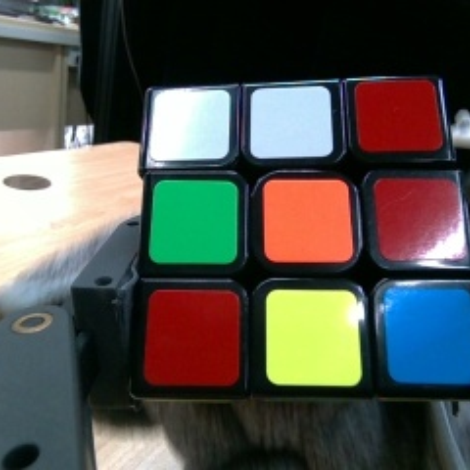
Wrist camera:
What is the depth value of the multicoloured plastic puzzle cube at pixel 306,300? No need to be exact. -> The multicoloured plastic puzzle cube at pixel 306,300 appears at a camera distance of 0.08 m.
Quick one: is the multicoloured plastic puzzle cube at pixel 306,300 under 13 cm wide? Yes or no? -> Yes
